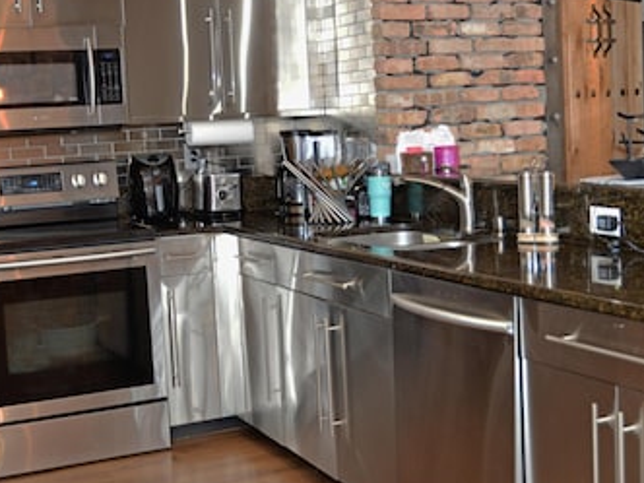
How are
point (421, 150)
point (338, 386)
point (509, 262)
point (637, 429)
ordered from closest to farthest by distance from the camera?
point (637, 429) < point (509, 262) < point (338, 386) < point (421, 150)

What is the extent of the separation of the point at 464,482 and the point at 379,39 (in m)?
2.15

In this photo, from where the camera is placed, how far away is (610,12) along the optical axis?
5150 millimetres

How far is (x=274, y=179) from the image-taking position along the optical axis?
5.24m

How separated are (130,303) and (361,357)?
1.31 metres

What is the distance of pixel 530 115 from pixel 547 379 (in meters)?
2.42

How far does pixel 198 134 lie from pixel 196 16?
54cm

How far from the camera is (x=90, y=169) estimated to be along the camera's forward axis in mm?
5025

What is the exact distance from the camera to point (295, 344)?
13.7 feet

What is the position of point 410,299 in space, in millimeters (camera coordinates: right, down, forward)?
(264, 174, 3280)

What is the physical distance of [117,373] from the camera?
454 centimetres

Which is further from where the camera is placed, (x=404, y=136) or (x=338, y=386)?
(x=404, y=136)

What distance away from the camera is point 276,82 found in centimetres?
505

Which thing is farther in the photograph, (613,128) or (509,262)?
(613,128)

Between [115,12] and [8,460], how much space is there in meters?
1.94

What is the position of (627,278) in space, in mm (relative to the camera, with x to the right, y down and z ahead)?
(782, 94, 2805)

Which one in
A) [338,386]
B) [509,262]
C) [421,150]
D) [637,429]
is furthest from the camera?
[421,150]

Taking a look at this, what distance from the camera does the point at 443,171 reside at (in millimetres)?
4585

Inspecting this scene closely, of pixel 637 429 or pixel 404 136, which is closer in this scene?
pixel 637 429

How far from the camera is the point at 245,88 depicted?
4999mm

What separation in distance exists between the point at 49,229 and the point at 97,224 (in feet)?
0.92

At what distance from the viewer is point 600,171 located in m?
5.23

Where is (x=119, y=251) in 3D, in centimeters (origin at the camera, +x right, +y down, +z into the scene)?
(-83, 4, 449)
